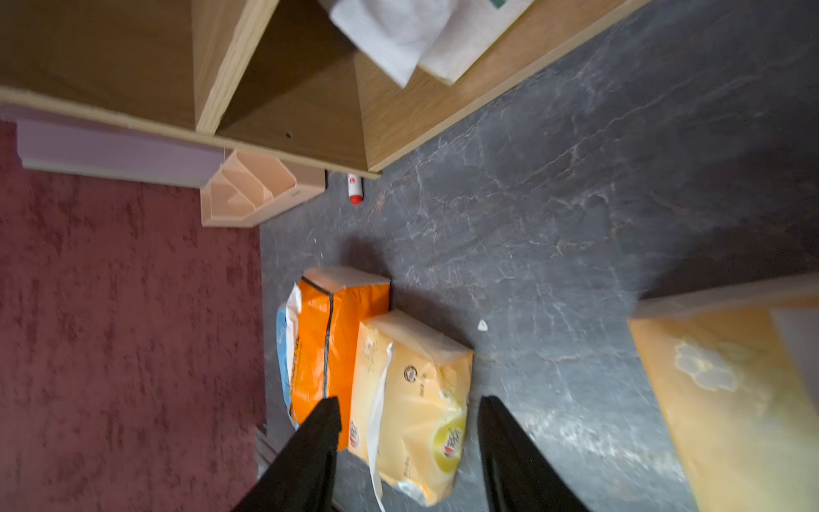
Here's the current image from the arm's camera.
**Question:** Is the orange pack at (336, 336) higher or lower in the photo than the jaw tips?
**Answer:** higher

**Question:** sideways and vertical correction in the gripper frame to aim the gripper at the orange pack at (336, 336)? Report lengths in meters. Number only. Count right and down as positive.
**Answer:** [-0.065, 0.098]

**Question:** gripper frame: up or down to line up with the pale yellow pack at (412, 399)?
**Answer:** down

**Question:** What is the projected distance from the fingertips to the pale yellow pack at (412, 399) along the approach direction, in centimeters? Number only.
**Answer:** 9.0

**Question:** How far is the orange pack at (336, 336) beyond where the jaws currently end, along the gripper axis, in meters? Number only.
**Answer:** 0.142

